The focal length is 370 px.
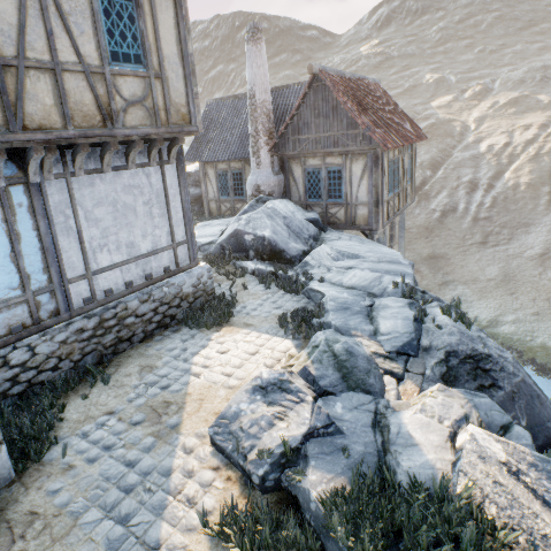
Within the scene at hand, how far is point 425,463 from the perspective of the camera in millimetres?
4206

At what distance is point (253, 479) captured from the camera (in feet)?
14.1

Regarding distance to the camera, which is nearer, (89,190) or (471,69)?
(89,190)

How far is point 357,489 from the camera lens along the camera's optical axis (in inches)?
145

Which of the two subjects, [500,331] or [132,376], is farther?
[500,331]

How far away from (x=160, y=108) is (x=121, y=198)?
1.84 metres

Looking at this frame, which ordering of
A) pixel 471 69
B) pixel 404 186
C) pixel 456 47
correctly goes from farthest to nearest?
pixel 456 47
pixel 471 69
pixel 404 186

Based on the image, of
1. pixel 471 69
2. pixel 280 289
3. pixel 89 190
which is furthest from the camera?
pixel 471 69

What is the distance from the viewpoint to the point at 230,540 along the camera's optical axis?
3690mm

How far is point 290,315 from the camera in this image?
7936mm

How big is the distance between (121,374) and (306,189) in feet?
35.1

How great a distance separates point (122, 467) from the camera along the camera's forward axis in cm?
465

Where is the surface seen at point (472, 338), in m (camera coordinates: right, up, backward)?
(3.27, -1.01, -6.58)

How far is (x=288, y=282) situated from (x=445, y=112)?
55.8 metres

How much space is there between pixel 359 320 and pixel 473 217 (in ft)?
108

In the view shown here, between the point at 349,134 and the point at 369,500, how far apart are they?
39.5ft

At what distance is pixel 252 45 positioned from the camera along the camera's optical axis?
13.4 meters

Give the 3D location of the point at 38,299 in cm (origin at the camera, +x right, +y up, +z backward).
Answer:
(-390, -38, -585)

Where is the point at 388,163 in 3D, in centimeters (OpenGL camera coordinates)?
(426, 432, -1402)

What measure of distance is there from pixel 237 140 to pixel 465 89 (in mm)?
57630

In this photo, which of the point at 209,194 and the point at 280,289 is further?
the point at 209,194

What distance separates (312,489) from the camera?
3.89m

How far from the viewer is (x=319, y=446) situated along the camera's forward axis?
431cm
